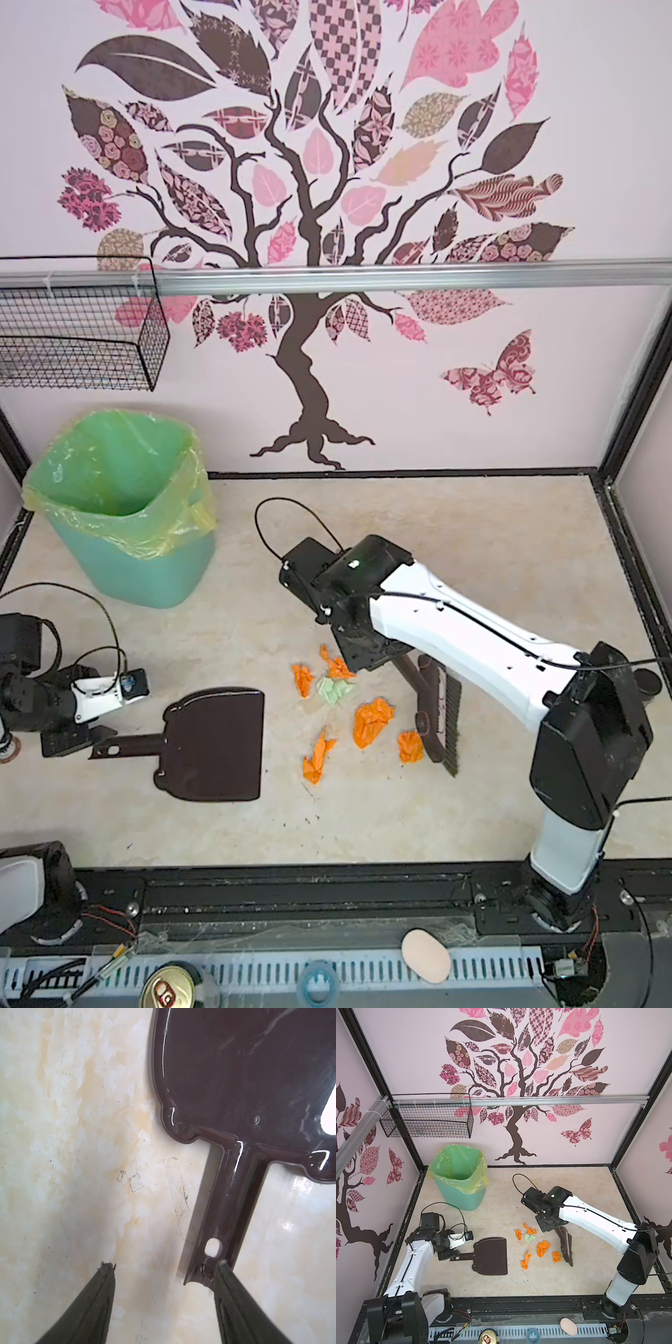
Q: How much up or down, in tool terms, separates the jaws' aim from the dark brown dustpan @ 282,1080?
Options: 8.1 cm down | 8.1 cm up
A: 8.1 cm up
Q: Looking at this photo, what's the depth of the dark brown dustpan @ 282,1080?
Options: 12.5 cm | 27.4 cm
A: 12.5 cm
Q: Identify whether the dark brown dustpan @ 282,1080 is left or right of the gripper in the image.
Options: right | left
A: right
